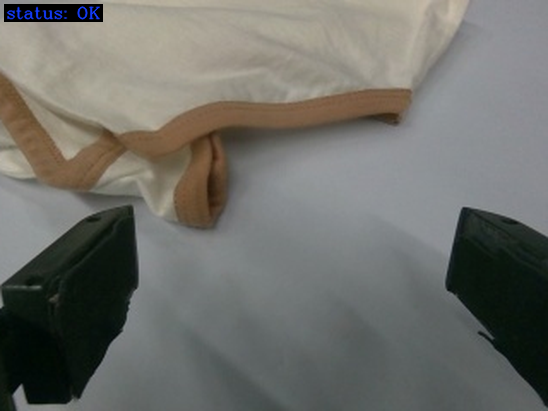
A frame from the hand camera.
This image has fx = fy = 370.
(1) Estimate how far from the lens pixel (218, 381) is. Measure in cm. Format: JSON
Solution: {"result_cm": 11.0}
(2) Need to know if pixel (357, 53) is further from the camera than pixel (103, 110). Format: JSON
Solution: {"result": true}
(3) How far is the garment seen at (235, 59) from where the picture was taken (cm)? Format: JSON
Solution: {"result_cm": 15.6}
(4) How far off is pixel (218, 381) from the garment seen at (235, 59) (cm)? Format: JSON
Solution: {"result_cm": 12.3}
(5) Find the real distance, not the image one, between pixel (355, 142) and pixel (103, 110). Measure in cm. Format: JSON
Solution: {"result_cm": 10.5}
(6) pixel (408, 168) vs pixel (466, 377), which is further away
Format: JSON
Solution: {"result": "pixel (408, 168)"}
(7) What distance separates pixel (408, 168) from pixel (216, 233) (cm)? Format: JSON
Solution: {"result_cm": 8.5}
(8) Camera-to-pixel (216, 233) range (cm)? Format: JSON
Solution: {"result_cm": 13.7}
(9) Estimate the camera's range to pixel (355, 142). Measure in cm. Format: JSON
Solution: {"result_cm": 16.7}
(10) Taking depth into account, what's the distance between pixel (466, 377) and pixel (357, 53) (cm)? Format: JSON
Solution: {"result_cm": 14.1}
